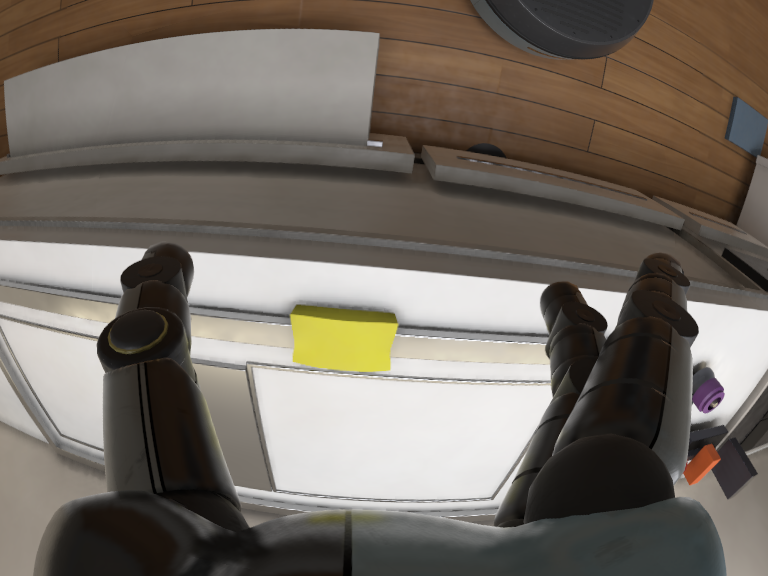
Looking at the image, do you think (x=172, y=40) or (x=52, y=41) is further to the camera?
(x=52, y=41)

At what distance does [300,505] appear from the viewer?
0.736 meters

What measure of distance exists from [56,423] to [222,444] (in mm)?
540

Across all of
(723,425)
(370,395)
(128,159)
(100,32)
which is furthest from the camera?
(100,32)

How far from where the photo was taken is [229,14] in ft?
3.119

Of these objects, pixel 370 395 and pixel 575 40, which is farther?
pixel 575 40

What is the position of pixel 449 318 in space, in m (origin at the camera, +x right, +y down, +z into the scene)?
(0.084, 0.039, 0.471)

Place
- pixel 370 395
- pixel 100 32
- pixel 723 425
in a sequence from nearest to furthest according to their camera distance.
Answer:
pixel 370 395 < pixel 723 425 < pixel 100 32

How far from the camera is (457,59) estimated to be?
3.490 feet

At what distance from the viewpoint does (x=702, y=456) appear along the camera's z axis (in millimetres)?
582

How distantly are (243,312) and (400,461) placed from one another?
1.324 feet

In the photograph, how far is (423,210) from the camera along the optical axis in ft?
2.475

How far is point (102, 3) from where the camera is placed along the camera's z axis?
0.839 meters

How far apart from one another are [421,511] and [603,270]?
2.168 feet

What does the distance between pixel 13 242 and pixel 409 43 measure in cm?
119.5

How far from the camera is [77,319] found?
1.544 ft

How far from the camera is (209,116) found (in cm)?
85.1

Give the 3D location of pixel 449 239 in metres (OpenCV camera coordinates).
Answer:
(0.114, -0.084, 0.635)

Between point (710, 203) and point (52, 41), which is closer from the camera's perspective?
point (52, 41)

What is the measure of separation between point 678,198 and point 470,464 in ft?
5.035

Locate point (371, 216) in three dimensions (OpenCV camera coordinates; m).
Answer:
(-0.023, -0.134, 0.689)

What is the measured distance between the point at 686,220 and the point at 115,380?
1483 millimetres

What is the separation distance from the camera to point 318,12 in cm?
97.3
